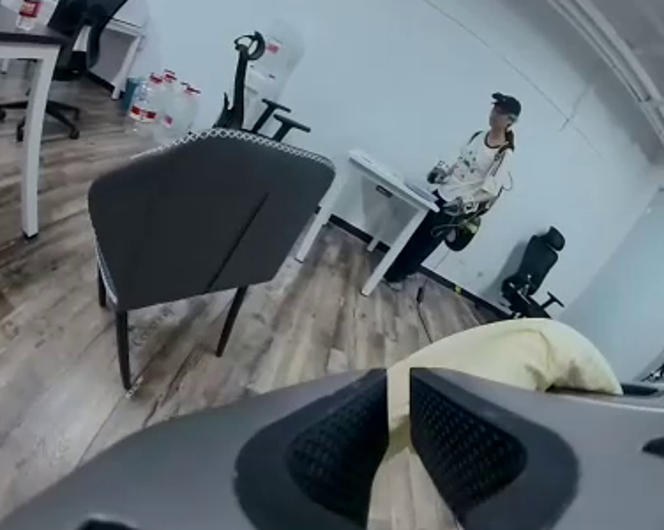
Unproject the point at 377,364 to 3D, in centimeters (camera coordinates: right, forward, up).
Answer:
(20.6, 126.3, -49.2)

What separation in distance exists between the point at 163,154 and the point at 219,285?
0.362m

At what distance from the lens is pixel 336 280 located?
1735mm

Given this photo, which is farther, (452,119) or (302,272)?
(452,119)

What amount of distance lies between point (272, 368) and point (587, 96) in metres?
3.241

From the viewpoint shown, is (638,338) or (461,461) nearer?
(461,461)

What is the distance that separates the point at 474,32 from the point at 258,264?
245.0 centimetres

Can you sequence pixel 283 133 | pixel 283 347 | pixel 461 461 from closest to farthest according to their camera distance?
pixel 461 461 < pixel 283 347 < pixel 283 133

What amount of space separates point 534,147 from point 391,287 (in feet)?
5.947

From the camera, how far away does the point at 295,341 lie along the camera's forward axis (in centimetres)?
117.1

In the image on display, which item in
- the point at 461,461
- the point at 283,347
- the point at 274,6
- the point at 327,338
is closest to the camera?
the point at 461,461

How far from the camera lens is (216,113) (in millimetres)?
2145

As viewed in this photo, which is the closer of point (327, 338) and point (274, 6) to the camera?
point (327, 338)

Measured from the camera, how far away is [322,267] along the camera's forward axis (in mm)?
1774

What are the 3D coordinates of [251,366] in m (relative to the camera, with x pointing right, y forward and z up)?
(-0.303, 0.981, -0.373)

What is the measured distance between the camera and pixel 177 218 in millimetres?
379

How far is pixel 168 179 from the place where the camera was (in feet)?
1.044

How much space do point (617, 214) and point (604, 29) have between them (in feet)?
6.366

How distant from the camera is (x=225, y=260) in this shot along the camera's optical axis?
0.534m

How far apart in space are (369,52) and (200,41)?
151.6 centimetres

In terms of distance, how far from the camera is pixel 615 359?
58.64 inches

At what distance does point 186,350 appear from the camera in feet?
2.962

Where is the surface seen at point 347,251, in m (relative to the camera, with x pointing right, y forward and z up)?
(0.116, 2.124, 0.104)
